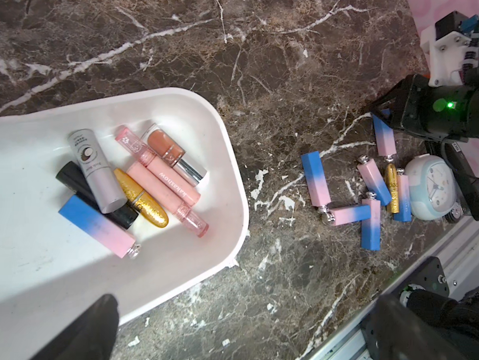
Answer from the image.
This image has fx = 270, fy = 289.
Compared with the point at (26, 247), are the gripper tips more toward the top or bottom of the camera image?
bottom
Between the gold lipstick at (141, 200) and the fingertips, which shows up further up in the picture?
the gold lipstick at (141, 200)
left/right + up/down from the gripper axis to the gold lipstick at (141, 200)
4.1 inches left and 2.8 inches down
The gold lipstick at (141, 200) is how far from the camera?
approx. 10.6 inches
